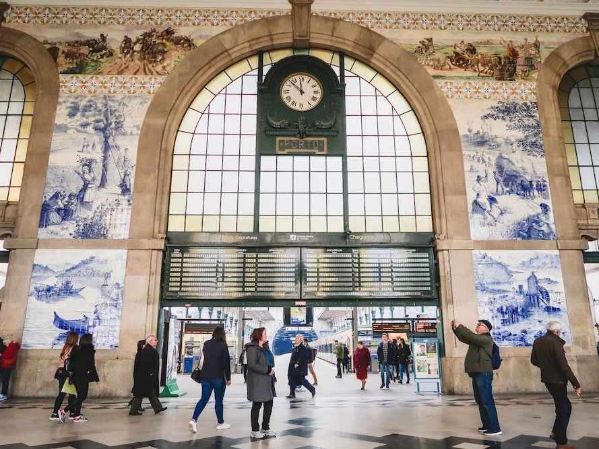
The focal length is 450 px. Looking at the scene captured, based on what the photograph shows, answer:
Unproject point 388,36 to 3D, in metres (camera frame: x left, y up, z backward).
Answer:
(-2.78, 5.87, -14.00)

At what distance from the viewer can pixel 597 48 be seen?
13779 millimetres

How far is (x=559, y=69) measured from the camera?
1365 centimetres

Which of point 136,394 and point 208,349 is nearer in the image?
point 208,349

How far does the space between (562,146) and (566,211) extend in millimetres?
2068

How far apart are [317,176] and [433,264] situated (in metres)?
4.16

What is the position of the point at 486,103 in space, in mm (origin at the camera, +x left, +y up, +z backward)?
(-5624, 3653, -13427)

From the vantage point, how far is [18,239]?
474 inches

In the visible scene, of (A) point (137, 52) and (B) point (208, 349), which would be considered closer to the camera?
(B) point (208, 349)

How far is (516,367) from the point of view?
37.2 feet

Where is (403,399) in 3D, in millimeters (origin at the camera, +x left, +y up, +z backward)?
(-2424, -4064, -10383)

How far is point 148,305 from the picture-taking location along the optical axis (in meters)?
11.8

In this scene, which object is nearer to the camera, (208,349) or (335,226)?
(208,349)

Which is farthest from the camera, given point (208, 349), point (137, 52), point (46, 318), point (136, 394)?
point (137, 52)

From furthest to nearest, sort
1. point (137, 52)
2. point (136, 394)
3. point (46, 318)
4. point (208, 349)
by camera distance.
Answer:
point (137, 52) → point (46, 318) → point (136, 394) → point (208, 349)

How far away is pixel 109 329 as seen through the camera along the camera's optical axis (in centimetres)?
1154

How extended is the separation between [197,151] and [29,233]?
4.99 metres

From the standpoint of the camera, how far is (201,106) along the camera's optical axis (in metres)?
13.9

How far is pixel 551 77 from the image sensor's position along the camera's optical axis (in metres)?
13.6

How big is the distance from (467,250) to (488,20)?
297 inches

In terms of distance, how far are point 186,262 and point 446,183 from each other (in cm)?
760

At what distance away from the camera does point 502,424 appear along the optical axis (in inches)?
271

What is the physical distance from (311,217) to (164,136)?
487 centimetres
